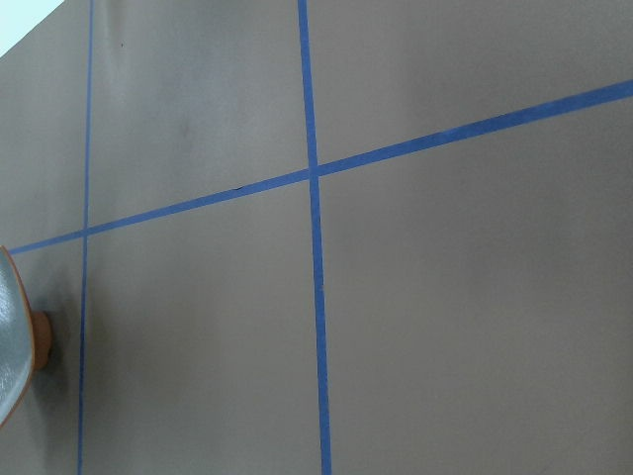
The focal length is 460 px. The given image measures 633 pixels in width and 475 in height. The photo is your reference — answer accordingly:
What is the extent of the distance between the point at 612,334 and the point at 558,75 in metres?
0.165

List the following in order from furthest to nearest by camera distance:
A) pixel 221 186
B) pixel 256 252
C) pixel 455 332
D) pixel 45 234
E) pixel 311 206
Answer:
pixel 45 234 > pixel 221 186 > pixel 256 252 > pixel 311 206 > pixel 455 332

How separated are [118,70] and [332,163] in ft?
1.310

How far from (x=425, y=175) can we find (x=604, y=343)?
159 mm

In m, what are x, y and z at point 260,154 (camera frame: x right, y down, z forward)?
(-0.055, -0.080, 0.448)

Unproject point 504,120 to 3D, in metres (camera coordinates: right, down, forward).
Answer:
(0.129, -0.079, 0.313)

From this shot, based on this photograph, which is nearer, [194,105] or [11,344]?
[194,105]

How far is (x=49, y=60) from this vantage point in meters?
0.758

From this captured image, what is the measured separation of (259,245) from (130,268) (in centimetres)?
21.9

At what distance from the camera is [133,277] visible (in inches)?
22.05

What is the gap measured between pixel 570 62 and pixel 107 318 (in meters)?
0.566

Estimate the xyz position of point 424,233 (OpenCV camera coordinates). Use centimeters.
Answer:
(8.0, -0.2, 34.0)

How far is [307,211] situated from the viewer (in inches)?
16.04

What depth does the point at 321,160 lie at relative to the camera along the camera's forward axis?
1.321ft

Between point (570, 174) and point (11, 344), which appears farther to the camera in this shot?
point (11, 344)

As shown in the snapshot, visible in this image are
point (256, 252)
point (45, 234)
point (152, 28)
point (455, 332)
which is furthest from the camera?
point (45, 234)

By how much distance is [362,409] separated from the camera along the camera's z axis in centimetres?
35.7

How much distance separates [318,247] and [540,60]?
0.707ft

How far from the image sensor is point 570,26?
29.3 cm

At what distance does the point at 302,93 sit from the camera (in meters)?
0.423

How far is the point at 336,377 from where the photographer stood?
0.374 m

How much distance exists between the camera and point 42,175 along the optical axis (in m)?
0.739
